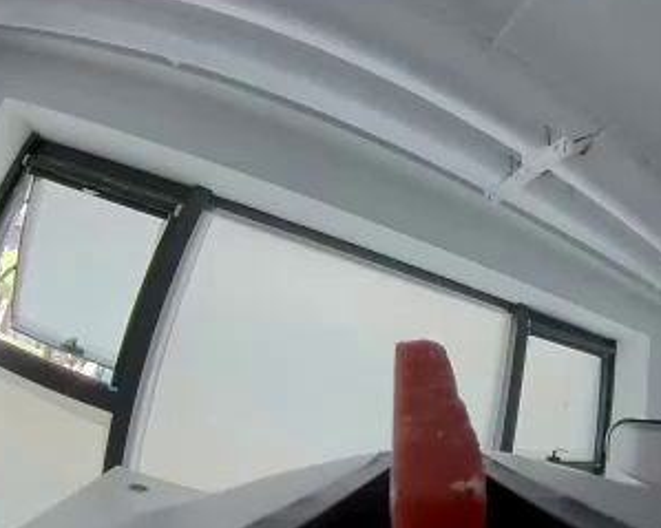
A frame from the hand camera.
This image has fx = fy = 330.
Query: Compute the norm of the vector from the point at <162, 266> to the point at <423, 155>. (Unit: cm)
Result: roughly 103.2 centimetres
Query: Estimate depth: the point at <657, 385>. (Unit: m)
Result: roughly 1.324 metres
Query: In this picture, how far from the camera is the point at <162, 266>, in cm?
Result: roughly 127.6 centimetres
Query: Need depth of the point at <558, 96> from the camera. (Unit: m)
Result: roughly 1.544 metres
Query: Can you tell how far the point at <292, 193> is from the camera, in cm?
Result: roughly 119.6 centimetres
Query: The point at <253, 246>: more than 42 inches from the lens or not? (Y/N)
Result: Y
